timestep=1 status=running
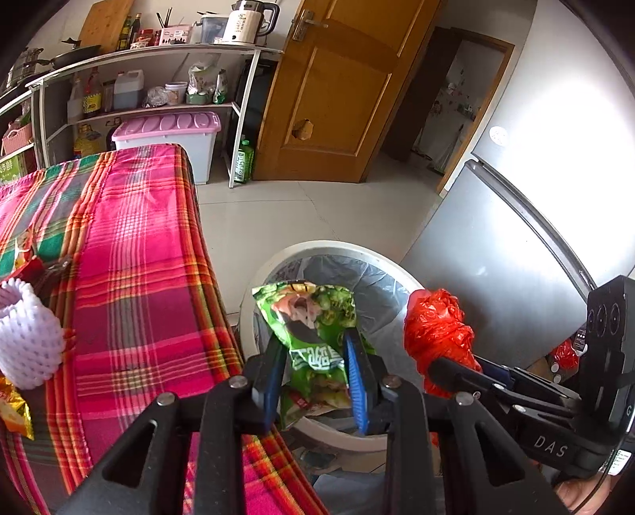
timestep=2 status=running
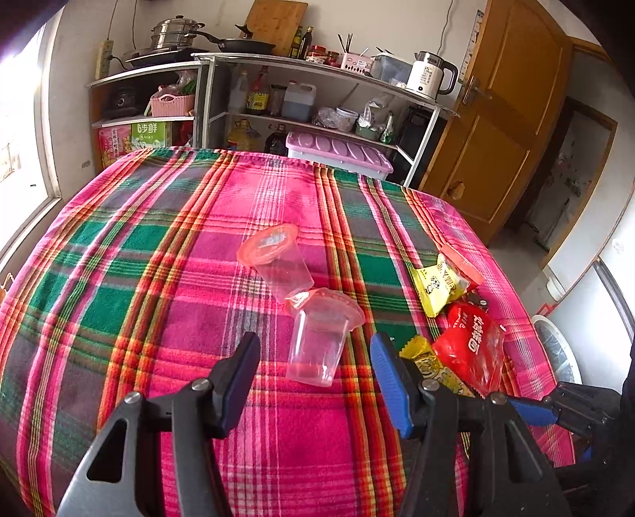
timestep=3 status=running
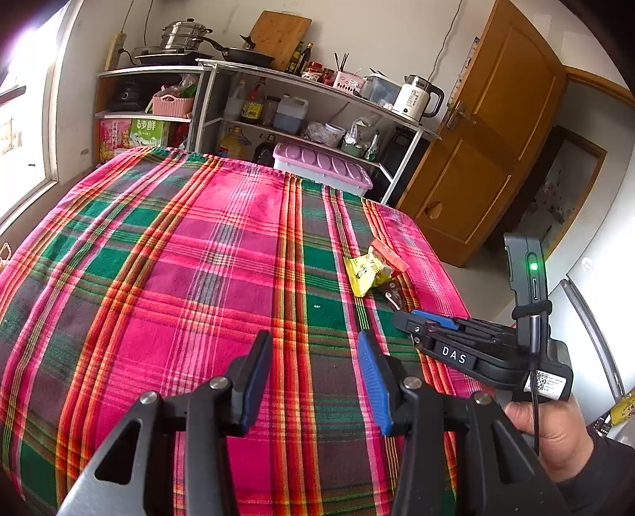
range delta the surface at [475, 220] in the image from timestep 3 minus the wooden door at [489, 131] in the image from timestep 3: 44 centimeters.
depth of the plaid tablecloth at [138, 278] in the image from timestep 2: 15 centimeters.
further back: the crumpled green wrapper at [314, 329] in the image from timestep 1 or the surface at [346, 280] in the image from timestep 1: The surface at [346, 280] in the image from timestep 1.
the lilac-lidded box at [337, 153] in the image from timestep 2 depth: 106 centimeters.
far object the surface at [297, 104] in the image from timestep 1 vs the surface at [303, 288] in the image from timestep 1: The surface at [297, 104] in the image from timestep 1.
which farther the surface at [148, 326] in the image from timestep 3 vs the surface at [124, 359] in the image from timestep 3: The surface at [148, 326] in the image from timestep 3.
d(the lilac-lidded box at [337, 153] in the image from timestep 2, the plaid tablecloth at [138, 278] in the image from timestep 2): 110 centimeters.
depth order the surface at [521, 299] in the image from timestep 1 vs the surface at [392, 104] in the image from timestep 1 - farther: The surface at [392, 104] in the image from timestep 1.
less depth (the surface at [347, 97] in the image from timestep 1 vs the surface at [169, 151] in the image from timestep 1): The surface at [169, 151] in the image from timestep 1.
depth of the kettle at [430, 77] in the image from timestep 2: 70 centimeters.
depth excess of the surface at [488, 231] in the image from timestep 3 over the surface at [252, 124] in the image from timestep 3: 28 centimeters.
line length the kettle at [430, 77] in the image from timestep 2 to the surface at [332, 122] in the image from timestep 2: 57 centimeters.
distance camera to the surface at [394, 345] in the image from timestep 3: 22 centimeters.
